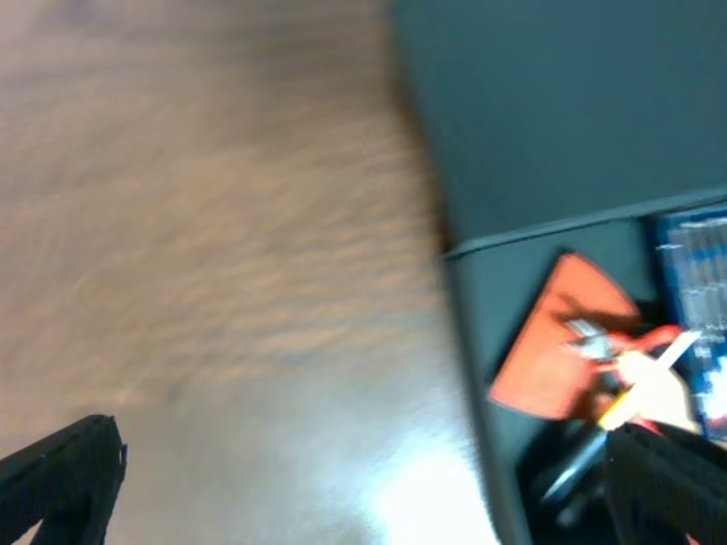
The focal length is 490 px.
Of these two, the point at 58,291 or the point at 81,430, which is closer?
the point at 81,430

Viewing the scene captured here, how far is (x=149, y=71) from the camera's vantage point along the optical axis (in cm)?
31.2

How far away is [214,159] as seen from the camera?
0.311m

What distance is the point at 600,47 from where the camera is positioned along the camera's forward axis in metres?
0.278

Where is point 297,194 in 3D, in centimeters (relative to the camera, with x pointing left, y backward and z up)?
(4.1, -31.0, 4.9)

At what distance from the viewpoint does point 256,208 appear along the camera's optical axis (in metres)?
0.311

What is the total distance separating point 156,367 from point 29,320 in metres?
0.087

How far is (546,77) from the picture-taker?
270 millimetres

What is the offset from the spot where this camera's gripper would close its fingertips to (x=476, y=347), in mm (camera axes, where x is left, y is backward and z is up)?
(-69, -205, -12)

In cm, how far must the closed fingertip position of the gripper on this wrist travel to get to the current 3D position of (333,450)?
23.0

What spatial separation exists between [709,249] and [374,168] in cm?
20.3

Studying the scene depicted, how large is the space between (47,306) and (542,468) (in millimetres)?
329

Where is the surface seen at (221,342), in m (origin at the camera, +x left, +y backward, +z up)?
(0.089, -0.311, -0.044)

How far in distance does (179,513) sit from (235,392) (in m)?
0.086

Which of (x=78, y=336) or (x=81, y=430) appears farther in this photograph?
(x=78, y=336)

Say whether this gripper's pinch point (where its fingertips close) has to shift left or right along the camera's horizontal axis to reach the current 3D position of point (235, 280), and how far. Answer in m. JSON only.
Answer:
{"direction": "left", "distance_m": 0.080}

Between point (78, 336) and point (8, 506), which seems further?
point (78, 336)

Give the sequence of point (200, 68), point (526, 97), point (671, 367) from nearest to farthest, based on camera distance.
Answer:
point (526, 97), point (671, 367), point (200, 68)

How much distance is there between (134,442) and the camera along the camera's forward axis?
0.311m

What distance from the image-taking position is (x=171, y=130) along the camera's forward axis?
31.1 centimetres

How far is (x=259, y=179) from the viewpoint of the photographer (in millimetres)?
311

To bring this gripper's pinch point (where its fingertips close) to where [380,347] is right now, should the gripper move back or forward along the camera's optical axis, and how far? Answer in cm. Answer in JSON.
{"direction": "forward", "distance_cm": 21.5}

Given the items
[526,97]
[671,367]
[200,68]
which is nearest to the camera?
[526,97]

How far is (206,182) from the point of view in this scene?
31.1cm

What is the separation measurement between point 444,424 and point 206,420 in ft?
0.493

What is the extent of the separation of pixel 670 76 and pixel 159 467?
0.377 m

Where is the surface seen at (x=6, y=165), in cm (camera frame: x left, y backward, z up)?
(22.8, -31.2, 6.8)
